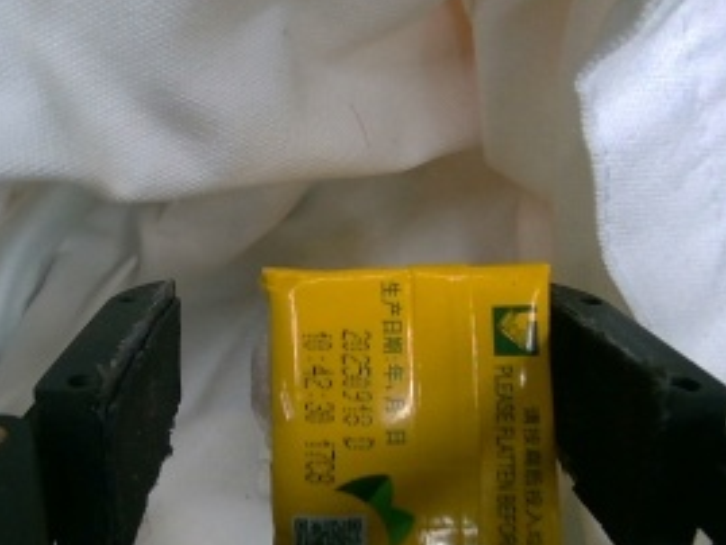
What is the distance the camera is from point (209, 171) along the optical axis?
107 millimetres

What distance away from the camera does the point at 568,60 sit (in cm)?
8.5

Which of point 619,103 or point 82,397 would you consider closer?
point 82,397

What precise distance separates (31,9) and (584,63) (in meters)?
0.082

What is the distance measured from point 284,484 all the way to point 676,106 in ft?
0.260

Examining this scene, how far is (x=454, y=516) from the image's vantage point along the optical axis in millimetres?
79

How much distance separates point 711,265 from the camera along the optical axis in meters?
0.108

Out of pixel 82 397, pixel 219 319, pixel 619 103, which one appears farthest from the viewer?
pixel 219 319

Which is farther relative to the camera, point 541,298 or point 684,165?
point 684,165

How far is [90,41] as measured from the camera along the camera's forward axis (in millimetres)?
91

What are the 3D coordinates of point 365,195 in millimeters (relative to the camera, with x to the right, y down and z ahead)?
(0, -23, 175)

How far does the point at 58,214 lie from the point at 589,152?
0.141 m

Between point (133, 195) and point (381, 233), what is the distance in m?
0.089

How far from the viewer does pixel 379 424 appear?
78 mm

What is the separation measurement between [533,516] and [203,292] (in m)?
0.118

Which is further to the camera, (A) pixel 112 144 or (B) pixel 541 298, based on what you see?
(A) pixel 112 144

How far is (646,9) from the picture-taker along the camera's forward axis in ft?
0.280

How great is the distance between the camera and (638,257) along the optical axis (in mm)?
102

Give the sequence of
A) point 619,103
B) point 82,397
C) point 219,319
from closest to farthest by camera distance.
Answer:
point 82,397 → point 619,103 → point 219,319

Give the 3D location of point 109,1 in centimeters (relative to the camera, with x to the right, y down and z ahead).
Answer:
(-4.0, -4.2, 8.8)

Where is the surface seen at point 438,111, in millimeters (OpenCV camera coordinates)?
(17, -36, 136)

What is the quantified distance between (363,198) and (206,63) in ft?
0.269

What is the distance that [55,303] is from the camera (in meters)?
0.163
